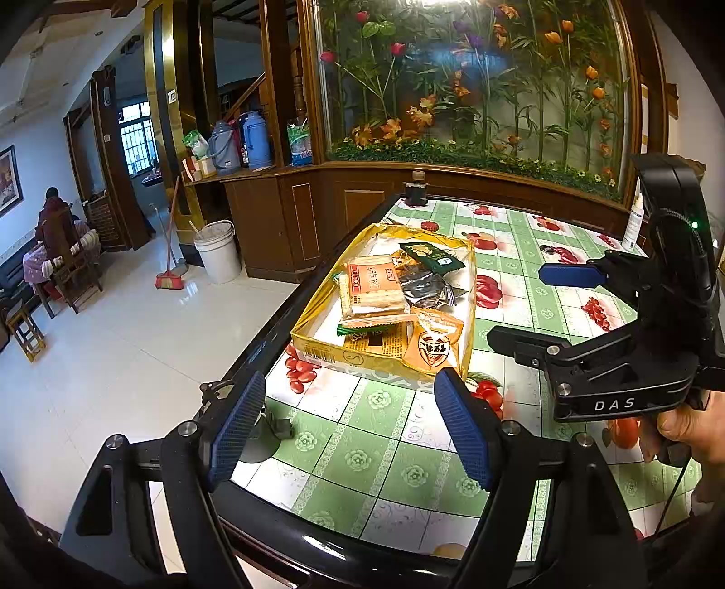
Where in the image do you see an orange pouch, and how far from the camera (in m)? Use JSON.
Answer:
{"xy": [435, 346], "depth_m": 0.280}

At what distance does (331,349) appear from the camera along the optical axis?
28.0cm

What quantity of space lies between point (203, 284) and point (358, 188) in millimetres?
1355

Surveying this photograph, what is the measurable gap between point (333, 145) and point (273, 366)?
4.822ft

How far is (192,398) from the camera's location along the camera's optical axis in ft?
3.71

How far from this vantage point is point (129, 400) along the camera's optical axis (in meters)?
1.09

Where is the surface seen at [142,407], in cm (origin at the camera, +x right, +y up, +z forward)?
(-105.5, -56.4, 106.7)

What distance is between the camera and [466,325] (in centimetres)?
32.4

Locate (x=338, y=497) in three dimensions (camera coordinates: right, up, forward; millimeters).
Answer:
(-8, -165, 188)

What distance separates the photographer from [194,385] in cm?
119.5

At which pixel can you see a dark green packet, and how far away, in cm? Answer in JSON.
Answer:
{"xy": [432, 255], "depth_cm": 37.4}

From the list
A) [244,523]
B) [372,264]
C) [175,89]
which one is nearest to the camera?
[244,523]

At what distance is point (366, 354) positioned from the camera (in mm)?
266

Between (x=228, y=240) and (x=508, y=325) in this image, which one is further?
(x=228, y=240)

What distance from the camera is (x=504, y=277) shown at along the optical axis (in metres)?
0.42

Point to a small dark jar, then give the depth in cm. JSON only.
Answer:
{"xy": [414, 192], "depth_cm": 69.5}

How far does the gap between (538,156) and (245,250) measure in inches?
74.40

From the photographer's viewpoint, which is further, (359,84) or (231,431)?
(359,84)

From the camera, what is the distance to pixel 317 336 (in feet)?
1.11

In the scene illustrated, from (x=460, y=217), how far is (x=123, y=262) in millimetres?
3546

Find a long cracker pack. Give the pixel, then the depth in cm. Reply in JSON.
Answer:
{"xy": [374, 291], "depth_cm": 28.9}
